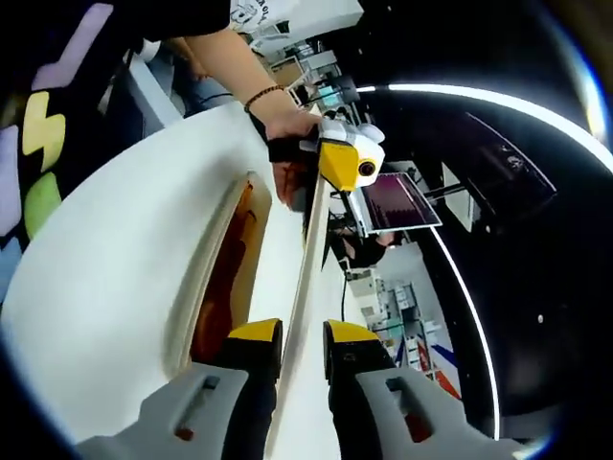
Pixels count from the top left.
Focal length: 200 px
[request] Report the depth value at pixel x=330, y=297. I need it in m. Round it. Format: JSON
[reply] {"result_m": 0.49}
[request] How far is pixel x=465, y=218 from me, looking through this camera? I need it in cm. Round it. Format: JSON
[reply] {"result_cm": 248}
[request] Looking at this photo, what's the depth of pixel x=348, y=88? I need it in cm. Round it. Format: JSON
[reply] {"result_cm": 304}
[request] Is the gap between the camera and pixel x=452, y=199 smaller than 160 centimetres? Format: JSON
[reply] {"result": false}
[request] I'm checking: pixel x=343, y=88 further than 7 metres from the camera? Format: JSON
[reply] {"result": false}
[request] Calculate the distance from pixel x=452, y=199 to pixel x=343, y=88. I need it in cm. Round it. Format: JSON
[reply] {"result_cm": 281}
